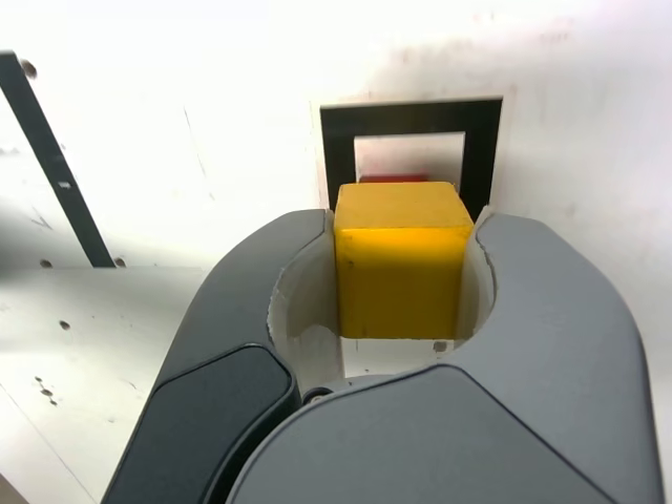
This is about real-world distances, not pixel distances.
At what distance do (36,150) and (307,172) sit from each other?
0.178 m

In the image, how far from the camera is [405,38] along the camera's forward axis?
0.203m

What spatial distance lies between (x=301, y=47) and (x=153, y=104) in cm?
9.4

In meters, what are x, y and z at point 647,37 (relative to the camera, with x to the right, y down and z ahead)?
(0.148, -0.101, 0.191)

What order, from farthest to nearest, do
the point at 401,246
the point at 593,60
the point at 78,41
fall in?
the point at 78,41, the point at 593,60, the point at 401,246

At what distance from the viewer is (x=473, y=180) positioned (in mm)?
240

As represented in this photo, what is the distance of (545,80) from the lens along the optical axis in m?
0.206

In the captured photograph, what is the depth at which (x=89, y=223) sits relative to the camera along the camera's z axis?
0.290 m

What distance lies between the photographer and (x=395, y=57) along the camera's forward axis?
0.685ft

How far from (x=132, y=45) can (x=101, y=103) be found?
0.042 m

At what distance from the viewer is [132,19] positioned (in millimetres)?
213

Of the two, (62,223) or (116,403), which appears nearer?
(62,223)

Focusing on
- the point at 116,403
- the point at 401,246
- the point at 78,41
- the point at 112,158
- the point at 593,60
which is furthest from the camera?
the point at 116,403

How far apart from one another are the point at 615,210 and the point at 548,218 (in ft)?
0.122

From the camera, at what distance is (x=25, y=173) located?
0.274 metres

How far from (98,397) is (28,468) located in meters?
0.224

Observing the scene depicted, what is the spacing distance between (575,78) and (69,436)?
57.5 cm

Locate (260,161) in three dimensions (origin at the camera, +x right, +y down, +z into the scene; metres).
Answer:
(-0.044, -0.056, 0.249)

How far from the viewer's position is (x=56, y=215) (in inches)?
11.43

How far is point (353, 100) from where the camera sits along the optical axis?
22.3 centimetres

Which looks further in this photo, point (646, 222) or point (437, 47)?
point (646, 222)

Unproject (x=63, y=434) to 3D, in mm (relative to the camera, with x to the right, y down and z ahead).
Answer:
(-306, 206, 461)
